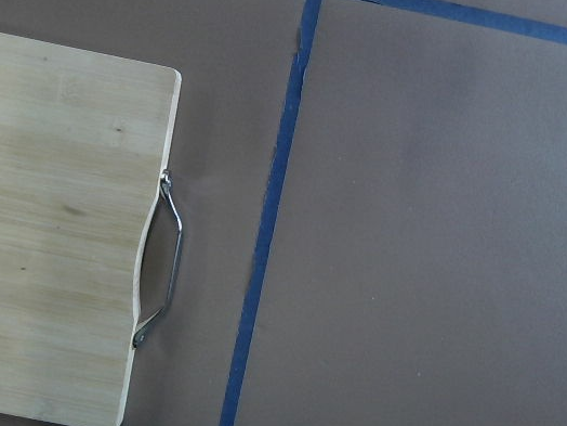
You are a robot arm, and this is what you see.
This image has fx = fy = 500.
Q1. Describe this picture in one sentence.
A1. A pale wooden board with a metal handle on its edge lies on a brownish-grey surface marked with strips of blue tape.

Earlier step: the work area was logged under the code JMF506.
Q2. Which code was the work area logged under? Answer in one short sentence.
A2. The work area was logged under JMF506.

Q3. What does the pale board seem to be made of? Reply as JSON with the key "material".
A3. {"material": "wood or bamboo"}

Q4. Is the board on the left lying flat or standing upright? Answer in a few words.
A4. Lying flat

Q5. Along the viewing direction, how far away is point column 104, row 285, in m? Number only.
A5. 0.325

